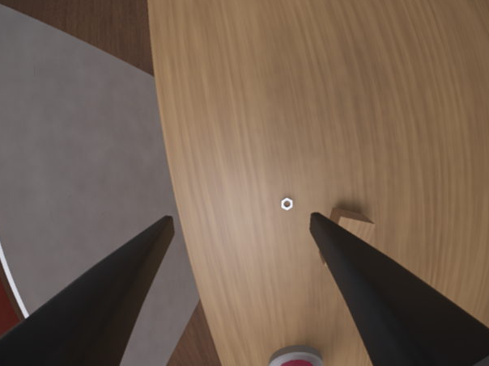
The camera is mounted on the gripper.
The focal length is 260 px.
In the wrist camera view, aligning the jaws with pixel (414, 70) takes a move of nine inches to the right and five inches up.
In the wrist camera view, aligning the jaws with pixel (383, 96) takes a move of seven inches to the right and three inches up.
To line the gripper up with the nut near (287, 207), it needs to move two inches to the right.
